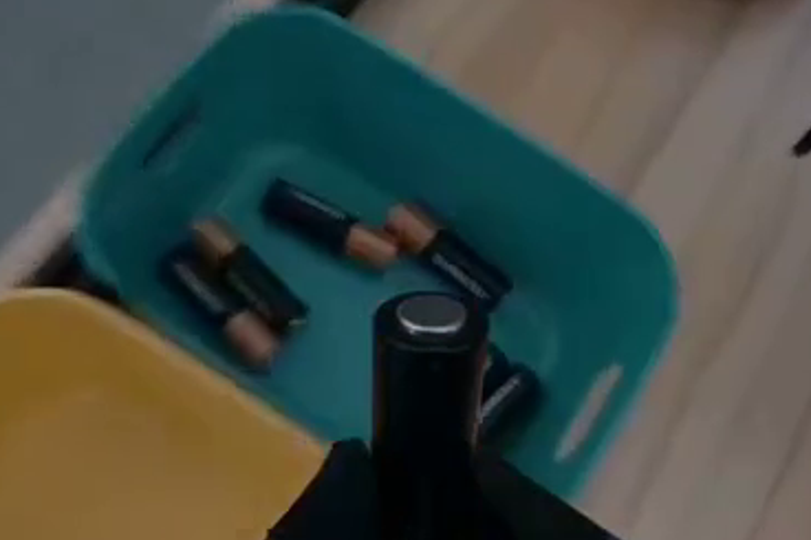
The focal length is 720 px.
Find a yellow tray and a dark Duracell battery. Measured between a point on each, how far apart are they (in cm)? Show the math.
Yellow tray: at (89, 444), depth: about 21.9 cm
Dark Duracell battery: at (433, 325), depth: about 8.2 cm
Difference in the image plane: about 9.4 cm
Depth difference = 21.9 - 8.2 = 13.7 cm
Distance = sqrt(difference in the image plane^2 + depth difference^2) = sqrt(9.4^2 + 13.7^2) = 16.6 cm
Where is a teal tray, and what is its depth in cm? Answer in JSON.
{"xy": [300, 104], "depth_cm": 23.7}
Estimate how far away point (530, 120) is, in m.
0.272
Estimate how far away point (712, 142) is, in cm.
27.7
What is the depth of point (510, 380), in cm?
22.8
